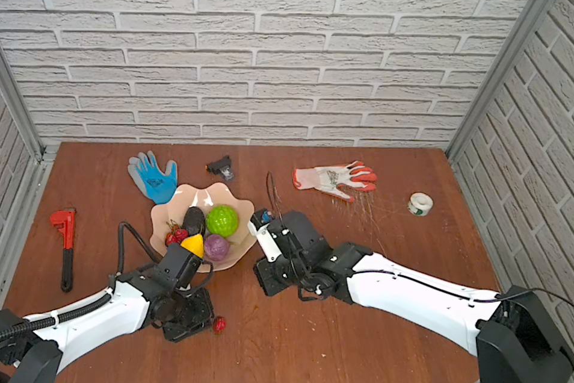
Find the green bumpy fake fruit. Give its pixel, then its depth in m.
(222, 221), 0.994 m
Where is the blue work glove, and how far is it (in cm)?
(158, 186), 114.4 cm
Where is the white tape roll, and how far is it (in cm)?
(420, 203), 110.5 cm
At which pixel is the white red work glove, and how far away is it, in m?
(336, 180), 1.177 m
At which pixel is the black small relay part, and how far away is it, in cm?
(223, 167), 118.7 cm
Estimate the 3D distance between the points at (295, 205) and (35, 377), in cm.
80.4
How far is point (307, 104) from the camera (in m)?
1.18
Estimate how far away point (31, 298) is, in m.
0.95
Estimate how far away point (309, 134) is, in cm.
125.6
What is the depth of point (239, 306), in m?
0.94
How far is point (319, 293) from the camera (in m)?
0.63
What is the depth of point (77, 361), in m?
0.53
